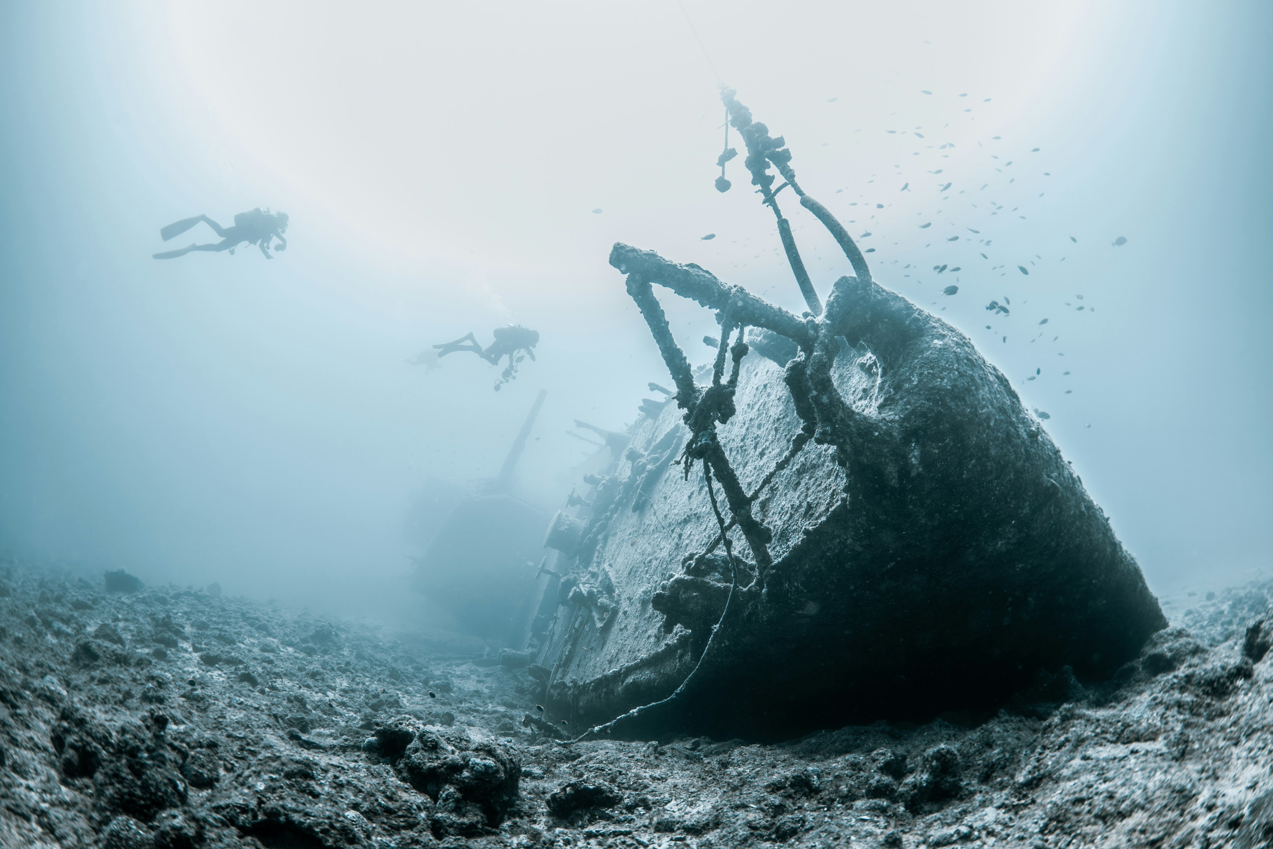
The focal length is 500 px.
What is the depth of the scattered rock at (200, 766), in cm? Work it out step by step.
Edges: (201, 747), (201, 788)
Actual size: about 17.5 cm
Size in the image = 788 - 747 = 41 px
Depth = focal length * actual size / size in the image = 500 * 17.5 / 41 = 213.4 cm
